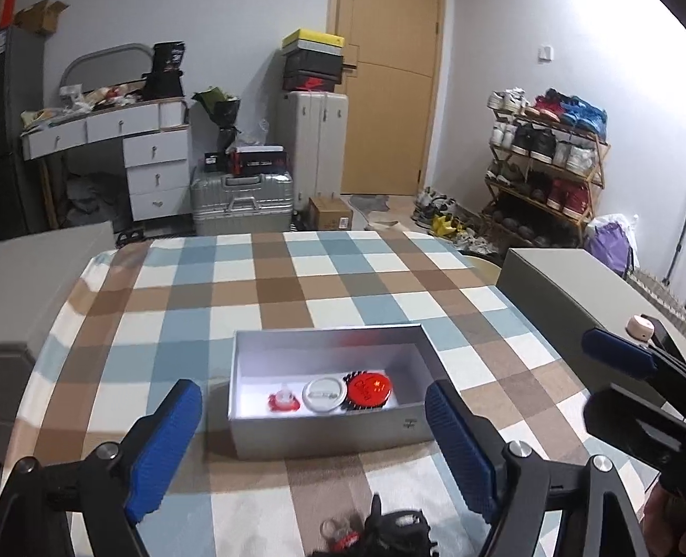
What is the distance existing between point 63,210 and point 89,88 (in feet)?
2.52

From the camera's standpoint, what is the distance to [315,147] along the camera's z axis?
1.61 m

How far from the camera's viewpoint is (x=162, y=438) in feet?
0.23

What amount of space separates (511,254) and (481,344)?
10.72 inches

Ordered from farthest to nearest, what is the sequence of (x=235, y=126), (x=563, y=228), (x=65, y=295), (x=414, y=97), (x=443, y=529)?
(x=414, y=97), (x=235, y=126), (x=563, y=228), (x=65, y=295), (x=443, y=529)

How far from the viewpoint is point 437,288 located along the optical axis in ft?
1.67

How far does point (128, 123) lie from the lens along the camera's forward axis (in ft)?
3.88

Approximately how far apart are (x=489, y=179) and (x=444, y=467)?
5.702 feet

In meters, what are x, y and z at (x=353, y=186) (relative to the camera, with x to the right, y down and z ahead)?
(0.089, -0.702, 2.393)

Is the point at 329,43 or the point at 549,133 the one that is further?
the point at 329,43

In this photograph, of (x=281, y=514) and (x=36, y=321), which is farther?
(x=36, y=321)

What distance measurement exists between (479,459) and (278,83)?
2.20m

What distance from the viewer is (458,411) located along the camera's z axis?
3.47 inches

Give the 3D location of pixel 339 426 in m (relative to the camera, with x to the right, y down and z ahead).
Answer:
(-0.001, 0.110, 0.224)

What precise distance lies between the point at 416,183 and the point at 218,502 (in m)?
2.66

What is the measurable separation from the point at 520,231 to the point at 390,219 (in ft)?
2.69

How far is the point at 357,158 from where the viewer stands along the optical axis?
2283 millimetres

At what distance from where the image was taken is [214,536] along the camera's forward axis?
16.6cm

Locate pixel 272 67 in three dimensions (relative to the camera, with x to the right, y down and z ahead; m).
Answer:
(-0.413, -1.356, 1.715)

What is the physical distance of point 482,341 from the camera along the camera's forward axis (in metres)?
0.41

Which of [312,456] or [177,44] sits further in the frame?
[177,44]

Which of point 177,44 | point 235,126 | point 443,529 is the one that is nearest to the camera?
point 443,529

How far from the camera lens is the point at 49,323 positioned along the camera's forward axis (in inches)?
10.94
